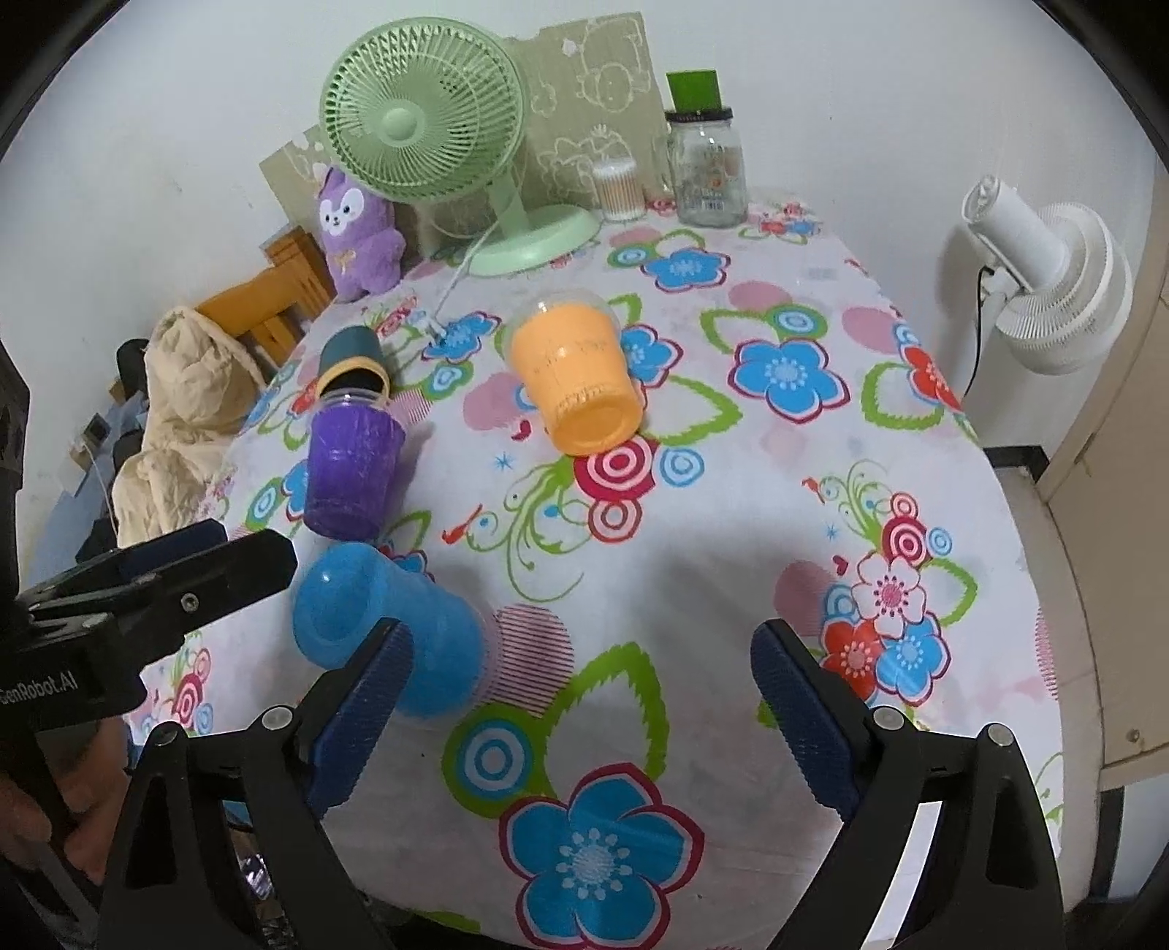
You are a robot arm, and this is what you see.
farther of the blue cup at (355, 585) and the green fan at (411, 130): The green fan
width across the orange cup at (566, 354): 2.3 inches
the purple plush at (363, 242) z-depth: 19.1 inches
